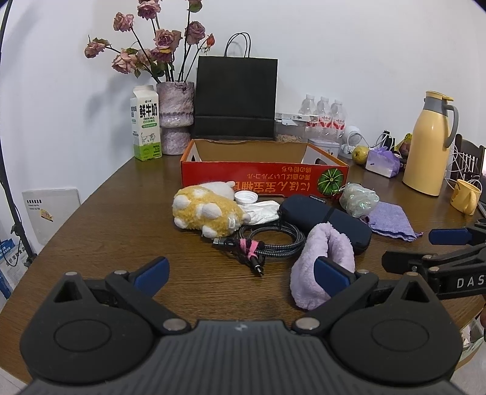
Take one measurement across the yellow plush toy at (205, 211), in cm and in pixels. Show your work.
True size: about 9.3 cm
Opposite edges: (173, 215), (240, 208)
Apparent size = sqrt((240 - 173)^2 + (215 - 208)^2) = 67 px
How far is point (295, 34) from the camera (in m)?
0.651
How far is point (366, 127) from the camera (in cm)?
83.3
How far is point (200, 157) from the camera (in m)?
0.601
